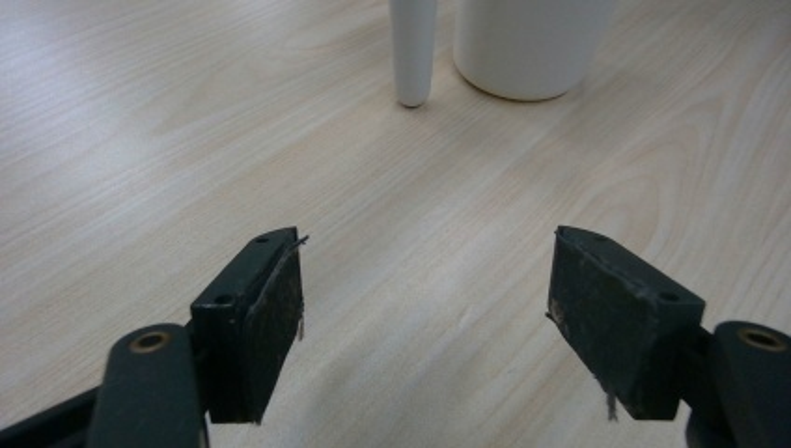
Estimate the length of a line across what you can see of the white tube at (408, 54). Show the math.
Actual span ≈ 1.6 cm
Edges: (394, 54), (431, 54)
Apparent span = 431 − 394 = 37 px
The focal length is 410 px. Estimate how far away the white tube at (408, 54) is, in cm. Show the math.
Distance = focal length × actual span / apparent span = 410 × 1.6 / 37 = 17.7 cm
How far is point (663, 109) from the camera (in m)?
0.200
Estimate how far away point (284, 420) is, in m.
0.115
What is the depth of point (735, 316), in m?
0.134
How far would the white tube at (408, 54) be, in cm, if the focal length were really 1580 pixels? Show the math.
Distance = focal length × actual span / apparent span = 1580 × 1.6 / 37 = 68.3 cm
